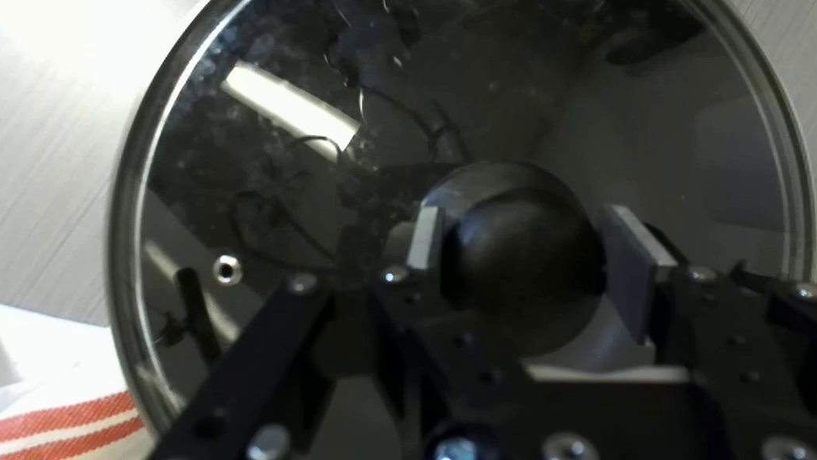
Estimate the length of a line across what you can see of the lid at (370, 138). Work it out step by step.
Real span ≈ 23.3 cm
Endpoints: (113, 200), (757, 46)
Span in pixels = √((757 − 113)² + (200 − 46)²) = 662 px
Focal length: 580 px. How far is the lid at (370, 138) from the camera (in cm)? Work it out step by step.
Distance from the camera = focal length × real span / span in pixels = 580 × 23.3 / 662 = 20.4 cm
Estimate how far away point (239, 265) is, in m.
0.192
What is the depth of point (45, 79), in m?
0.307
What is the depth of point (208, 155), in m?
0.194
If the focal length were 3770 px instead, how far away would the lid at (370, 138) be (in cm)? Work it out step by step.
Distance from the camera = focal length × real span / span in pixels = 3770 × 23.3 / 662 = 132.7 cm
